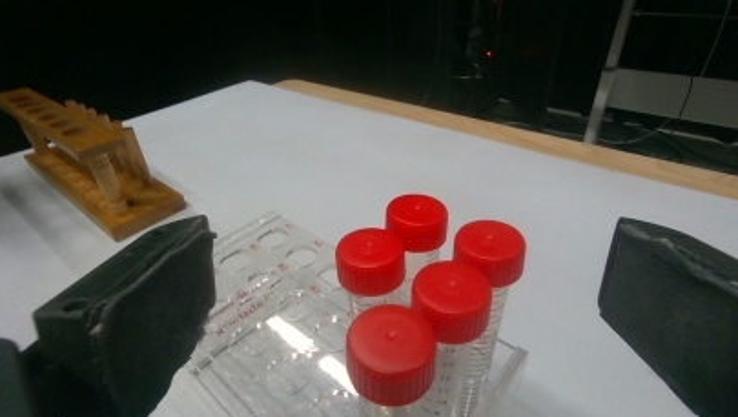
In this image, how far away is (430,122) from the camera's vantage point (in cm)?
57.2

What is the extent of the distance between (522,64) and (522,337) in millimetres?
1868

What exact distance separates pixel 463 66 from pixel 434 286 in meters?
1.93

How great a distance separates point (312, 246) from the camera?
0.21 m

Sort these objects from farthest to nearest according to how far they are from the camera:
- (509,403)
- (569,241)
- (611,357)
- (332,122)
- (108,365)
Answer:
(332,122), (569,241), (611,357), (509,403), (108,365)

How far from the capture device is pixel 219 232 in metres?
0.34

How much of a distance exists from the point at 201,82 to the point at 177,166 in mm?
996

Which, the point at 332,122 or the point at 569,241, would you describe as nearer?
the point at 569,241

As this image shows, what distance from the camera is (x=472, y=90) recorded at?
1933 mm

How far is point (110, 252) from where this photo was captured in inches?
12.75

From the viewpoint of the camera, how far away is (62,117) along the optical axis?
0.35 metres

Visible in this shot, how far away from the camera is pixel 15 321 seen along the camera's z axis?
0.27 metres

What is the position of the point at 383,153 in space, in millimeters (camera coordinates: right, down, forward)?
(17, -62, 453)

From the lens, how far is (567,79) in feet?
6.51

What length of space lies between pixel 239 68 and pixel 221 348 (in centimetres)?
143.2

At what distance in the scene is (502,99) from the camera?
7.175 ft

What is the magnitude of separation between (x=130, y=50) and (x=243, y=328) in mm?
1217

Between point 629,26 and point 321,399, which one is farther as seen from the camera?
point 629,26

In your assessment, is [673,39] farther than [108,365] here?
Yes

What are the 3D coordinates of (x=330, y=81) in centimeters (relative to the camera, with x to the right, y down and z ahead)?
(-17.3, -57.8, 179.2)

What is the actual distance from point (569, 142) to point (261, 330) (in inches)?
18.45

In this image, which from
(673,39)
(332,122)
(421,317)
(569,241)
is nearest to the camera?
(421,317)

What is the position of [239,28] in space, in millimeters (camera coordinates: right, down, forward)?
(-449, -626, 1365)
